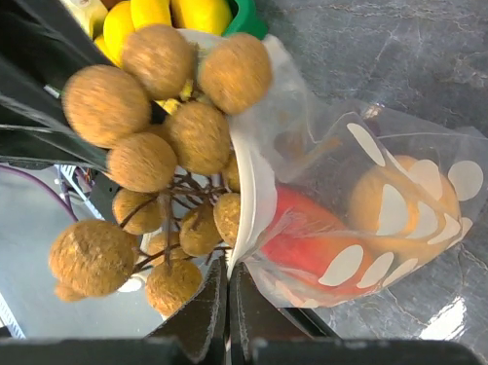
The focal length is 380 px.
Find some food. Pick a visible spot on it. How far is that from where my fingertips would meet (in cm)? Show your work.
Where the fingertips would meet: pixel (229, 269), depth ≈ 14.9 cm
Food: pixel (105, 100), depth ≈ 12.4 cm
Forward = object depth - fingertip depth = 12.4 - 14.9 = -2.5 cm
Right of the fingertips ≈ -4.0 cm
Down from the fingertips ≈ -5.8 cm
Total distance = √(forward² + right² + down²) = √((-2.5)² + (-4.0)² + (-5.8)²) = 7.5 cm
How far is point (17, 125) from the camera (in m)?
0.153
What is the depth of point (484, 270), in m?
0.298
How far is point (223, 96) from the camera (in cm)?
13.1
